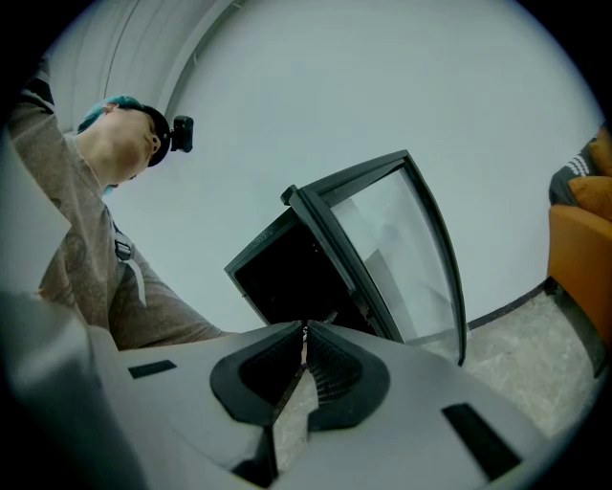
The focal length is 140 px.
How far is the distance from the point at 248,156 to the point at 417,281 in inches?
41.60

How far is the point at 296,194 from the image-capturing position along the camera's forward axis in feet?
0.631

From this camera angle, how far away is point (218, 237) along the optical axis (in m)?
0.900

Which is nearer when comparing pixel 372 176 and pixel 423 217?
pixel 372 176

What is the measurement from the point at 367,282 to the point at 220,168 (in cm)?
99.2

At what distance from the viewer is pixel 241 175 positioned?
0.728m

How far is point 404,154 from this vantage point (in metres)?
0.315

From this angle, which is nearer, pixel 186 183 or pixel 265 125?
pixel 265 125

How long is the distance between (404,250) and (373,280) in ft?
1.483

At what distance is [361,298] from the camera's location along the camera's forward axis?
212mm

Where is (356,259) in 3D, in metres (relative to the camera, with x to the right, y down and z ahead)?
(0.074, 0.020, 0.208)

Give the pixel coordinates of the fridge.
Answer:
(286, 278)

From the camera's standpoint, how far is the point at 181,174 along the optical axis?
861 millimetres

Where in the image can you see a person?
(97,239)

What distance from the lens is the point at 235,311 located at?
3.091 feet

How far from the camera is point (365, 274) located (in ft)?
0.689

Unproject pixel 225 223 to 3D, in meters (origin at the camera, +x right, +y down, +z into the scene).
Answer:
(-0.524, -0.147, 0.854)

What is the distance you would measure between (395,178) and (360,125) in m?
0.300

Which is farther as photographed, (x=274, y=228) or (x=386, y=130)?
(x=386, y=130)
